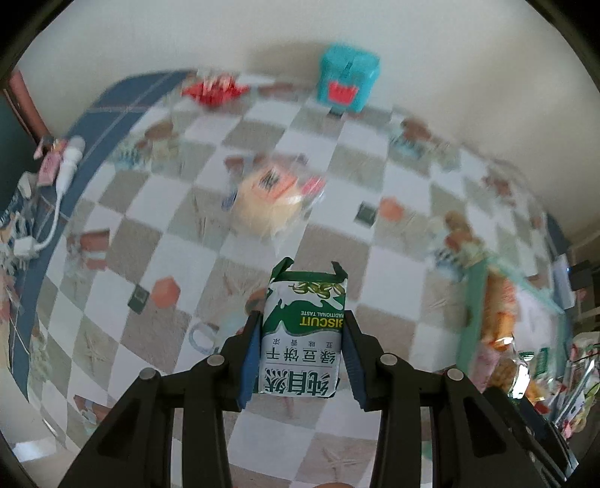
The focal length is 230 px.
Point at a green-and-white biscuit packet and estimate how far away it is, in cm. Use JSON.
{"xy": [300, 332], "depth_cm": 10.4}
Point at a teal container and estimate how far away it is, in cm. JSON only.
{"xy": [348, 70], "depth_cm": 21.6}
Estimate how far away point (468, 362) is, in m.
0.16
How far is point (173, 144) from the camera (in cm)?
24.2
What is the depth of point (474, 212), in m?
0.25
